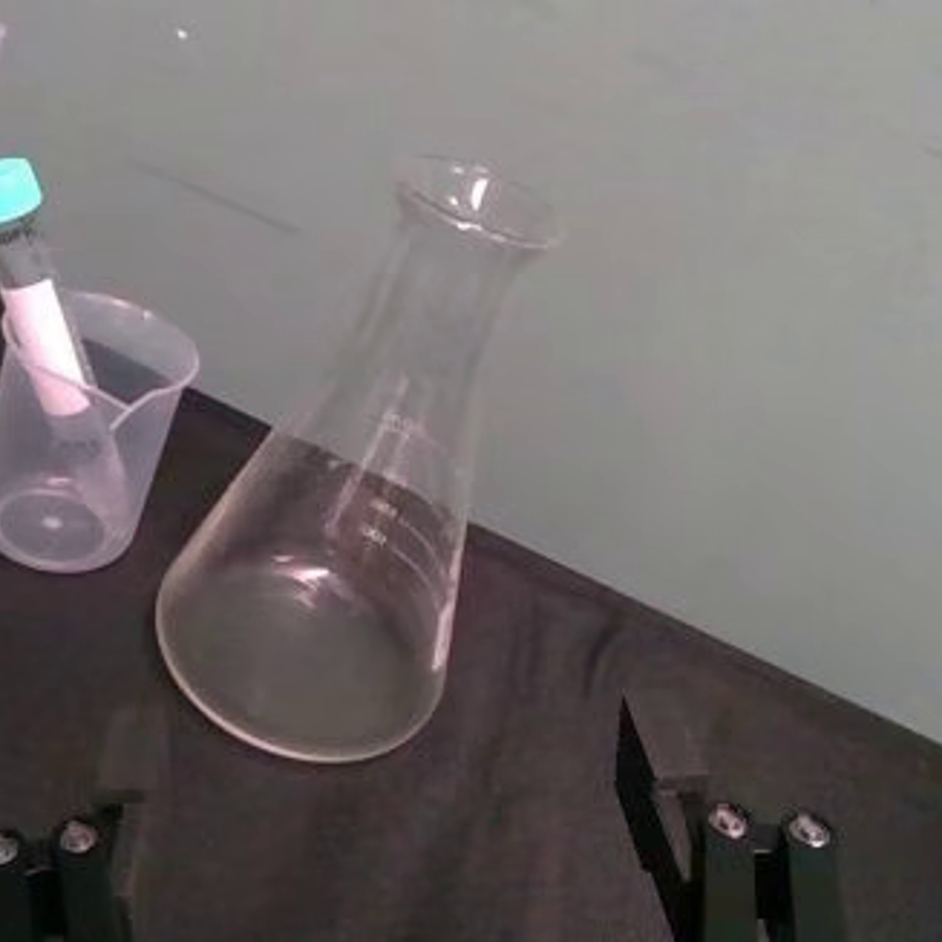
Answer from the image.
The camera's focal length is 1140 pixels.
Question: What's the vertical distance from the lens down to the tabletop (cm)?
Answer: About 23.1 centimetres.

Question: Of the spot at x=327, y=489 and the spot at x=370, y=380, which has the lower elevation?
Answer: The spot at x=327, y=489.

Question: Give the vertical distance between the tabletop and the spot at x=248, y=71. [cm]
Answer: About 4.7 centimetres.

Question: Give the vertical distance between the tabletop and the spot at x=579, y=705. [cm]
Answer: About 0.0 centimetres.

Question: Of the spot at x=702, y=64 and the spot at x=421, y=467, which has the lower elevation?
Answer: The spot at x=421, y=467.

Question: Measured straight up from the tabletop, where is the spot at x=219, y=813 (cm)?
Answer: About 0.0 centimetres.

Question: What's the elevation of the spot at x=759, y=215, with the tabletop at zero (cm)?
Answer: About 8.8 centimetres.

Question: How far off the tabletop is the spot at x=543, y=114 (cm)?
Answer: About 9.2 centimetres.

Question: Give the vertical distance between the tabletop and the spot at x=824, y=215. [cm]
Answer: About 10.2 centimetres.

